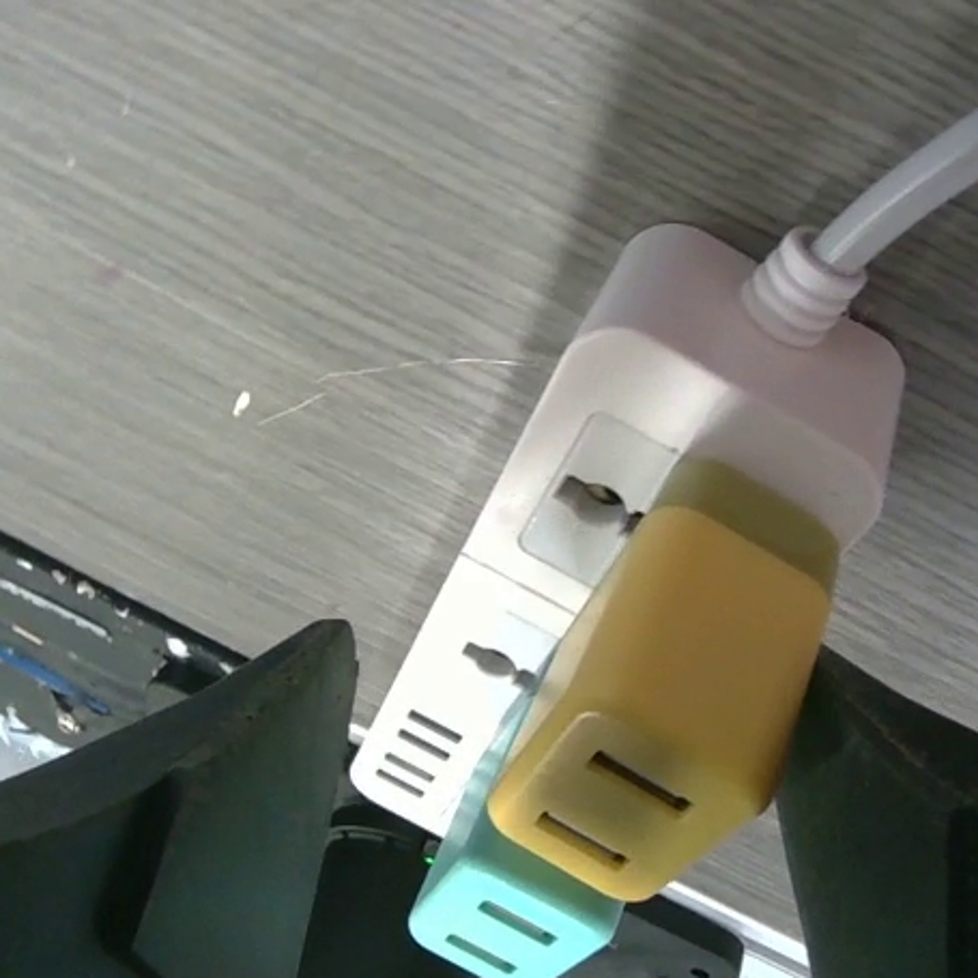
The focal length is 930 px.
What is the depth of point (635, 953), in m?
0.297
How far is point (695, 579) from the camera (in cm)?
11.3
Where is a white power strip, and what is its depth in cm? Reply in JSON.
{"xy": [678, 381], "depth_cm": 12.1}
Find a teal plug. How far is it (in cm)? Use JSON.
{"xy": [538, 914], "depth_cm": 14.6}
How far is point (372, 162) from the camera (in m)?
0.149
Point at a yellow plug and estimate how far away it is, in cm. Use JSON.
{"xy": [639, 774], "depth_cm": 10.7}
